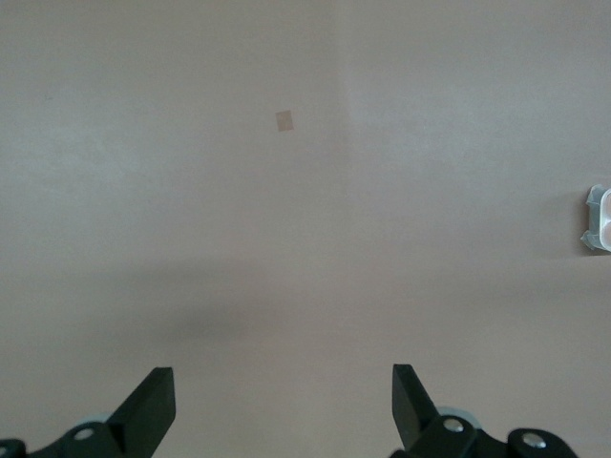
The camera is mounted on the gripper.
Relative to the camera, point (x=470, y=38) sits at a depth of 0.56 m.
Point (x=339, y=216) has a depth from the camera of 0.59 m.
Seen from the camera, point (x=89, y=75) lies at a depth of 0.57 m.
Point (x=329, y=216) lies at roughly 0.59 m from the camera.
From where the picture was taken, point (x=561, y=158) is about 0.58 m away.
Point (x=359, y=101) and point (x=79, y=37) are 0.44 m apart.
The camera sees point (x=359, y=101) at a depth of 0.57 m.
